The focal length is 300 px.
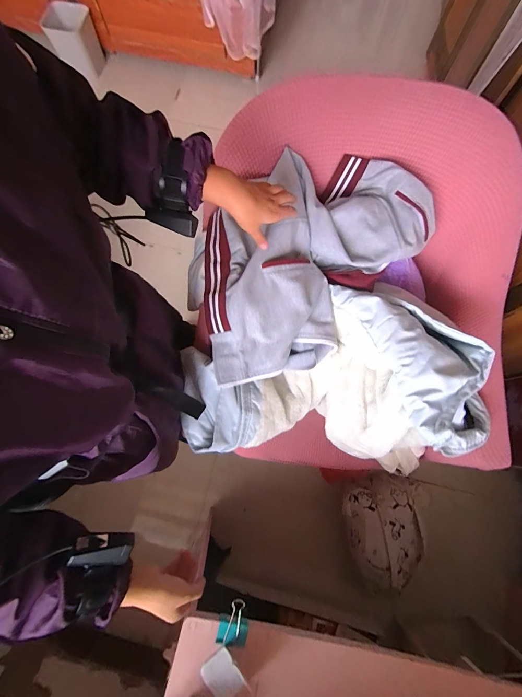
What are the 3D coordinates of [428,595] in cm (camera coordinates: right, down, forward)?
(64.3, 94.6, 114.9)

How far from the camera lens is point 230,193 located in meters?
0.422

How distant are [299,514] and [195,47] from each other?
2543 mm

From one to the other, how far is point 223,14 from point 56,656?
268.1 centimetres

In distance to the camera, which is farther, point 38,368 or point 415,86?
point 415,86

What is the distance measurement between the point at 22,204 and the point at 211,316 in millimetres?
412

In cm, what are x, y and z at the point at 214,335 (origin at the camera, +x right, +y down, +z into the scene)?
(-9.2, -2.5, 59.6)

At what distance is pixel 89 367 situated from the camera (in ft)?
0.845

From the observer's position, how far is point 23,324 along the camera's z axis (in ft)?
0.648

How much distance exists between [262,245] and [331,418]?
1.344 feet

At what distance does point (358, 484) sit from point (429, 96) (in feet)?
3.782

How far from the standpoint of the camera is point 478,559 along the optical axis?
1177mm

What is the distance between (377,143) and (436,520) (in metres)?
1.421

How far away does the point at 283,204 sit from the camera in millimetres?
493

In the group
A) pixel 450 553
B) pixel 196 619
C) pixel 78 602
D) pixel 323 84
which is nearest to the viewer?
pixel 78 602

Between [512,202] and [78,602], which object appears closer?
[78,602]

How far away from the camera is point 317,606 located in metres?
1.102

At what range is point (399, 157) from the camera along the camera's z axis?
644mm

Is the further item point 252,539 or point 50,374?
point 252,539

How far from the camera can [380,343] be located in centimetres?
56.8

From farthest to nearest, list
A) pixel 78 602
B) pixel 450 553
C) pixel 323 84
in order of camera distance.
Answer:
pixel 450 553, pixel 323 84, pixel 78 602

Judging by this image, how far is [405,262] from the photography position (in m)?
0.707

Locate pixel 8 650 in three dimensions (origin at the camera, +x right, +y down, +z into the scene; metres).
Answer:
(-0.836, 0.999, 0.992)
